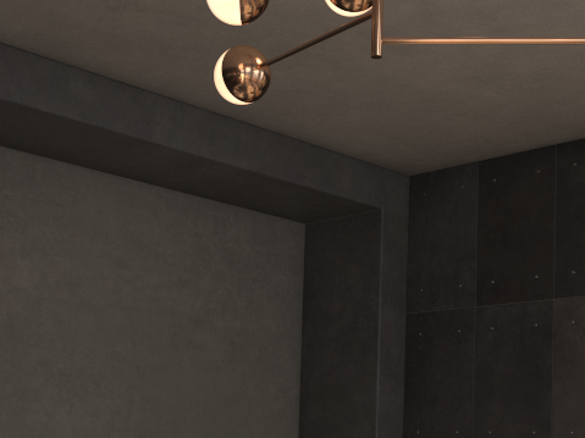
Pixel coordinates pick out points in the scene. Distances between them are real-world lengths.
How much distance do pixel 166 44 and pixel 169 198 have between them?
183 centimetres

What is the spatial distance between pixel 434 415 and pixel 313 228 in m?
1.71

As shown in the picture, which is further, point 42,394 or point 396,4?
point 42,394

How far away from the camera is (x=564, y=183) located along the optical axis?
23.9 ft

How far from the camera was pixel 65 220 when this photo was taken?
22.2 feet

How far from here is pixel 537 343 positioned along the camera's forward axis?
7.17 metres

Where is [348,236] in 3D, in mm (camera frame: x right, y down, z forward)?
(405, 133, 8075)

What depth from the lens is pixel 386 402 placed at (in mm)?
7664

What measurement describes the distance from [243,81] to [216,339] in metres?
4.15

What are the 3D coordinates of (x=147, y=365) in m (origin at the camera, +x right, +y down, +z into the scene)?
(-0.96, 0.96, 7.08)

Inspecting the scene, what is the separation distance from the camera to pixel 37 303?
6.52m

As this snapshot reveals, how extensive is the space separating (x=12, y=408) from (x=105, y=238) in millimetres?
1312

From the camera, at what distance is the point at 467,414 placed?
7.42 metres

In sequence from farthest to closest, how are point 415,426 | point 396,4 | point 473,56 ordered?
1. point 415,426
2. point 473,56
3. point 396,4

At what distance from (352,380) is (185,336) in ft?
4.24

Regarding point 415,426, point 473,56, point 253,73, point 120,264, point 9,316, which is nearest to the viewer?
point 253,73

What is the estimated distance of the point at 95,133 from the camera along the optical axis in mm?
6255

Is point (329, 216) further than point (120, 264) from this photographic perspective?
Yes

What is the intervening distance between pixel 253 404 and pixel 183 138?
2178 millimetres

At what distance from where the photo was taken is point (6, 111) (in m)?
5.89

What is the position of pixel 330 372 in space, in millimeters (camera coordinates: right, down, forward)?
(282, 1126, 7939)

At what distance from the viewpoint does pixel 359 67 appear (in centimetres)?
609

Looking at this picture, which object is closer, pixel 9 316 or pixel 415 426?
pixel 9 316
